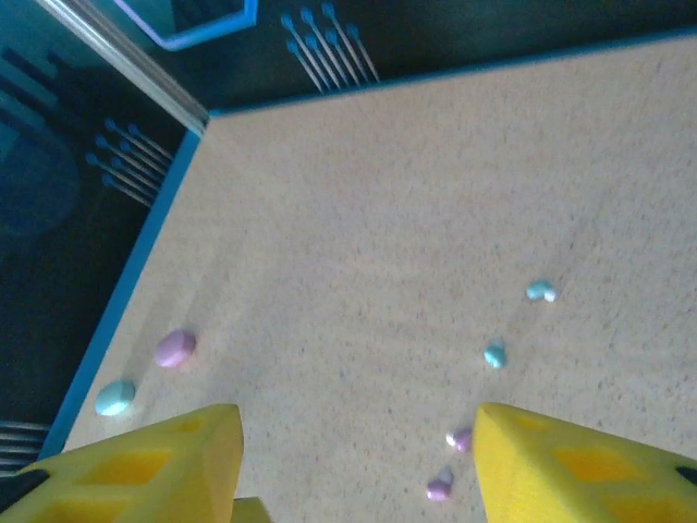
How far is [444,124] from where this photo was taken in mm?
559

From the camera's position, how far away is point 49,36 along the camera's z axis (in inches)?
26.66

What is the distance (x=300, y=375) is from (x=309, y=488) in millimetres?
123

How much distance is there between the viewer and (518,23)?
51.9 centimetres

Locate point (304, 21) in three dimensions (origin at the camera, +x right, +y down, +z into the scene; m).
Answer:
(-0.065, -0.350, 0.605)

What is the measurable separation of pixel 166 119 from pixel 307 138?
365 millimetres

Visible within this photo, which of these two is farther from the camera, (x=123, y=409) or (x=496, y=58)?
(x=123, y=409)

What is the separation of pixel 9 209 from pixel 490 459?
802 millimetres

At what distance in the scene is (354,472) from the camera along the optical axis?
1.415ft

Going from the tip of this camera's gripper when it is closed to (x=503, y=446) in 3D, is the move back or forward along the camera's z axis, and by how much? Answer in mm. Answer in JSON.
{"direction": "back", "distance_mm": 18}

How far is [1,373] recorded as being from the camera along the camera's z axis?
65.6 cm

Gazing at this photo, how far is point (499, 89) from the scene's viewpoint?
1.774ft

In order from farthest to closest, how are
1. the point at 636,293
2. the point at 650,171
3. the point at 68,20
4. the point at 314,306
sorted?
the point at 68,20 → the point at 314,306 → the point at 650,171 → the point at 636,293

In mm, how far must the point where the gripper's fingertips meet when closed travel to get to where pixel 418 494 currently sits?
356

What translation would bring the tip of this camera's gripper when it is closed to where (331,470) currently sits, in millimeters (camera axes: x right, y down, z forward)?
(-21, 179, 350)

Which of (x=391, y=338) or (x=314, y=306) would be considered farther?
(x=314, y=306)

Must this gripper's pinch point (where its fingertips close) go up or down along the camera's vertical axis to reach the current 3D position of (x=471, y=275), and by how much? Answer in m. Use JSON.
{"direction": "up", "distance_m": 0.025}

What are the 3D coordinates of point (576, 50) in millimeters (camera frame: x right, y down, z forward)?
(279, -265, 520)

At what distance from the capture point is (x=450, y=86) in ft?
1.911

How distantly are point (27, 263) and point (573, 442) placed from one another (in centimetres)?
81.9

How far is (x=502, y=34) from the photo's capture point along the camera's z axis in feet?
1.763

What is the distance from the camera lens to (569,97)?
0.487 metres

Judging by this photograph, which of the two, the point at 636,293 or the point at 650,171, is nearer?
the point at 636,293

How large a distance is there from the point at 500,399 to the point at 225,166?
0.598 m

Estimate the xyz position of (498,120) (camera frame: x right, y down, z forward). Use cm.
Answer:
(18.2, -17.9, 52.2)

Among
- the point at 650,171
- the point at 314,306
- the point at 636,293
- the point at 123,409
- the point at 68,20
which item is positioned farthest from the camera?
the point at 68,20

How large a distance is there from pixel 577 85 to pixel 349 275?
0.347 meters
